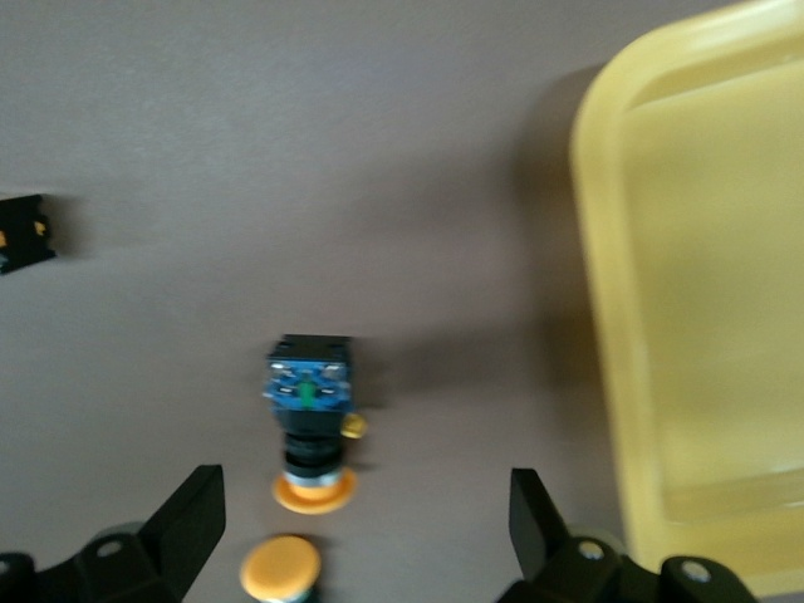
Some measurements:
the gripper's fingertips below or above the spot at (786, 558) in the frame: above
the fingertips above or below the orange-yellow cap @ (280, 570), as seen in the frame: above
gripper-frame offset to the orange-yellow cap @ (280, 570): left 53mm / down 88mm / forward 76mm
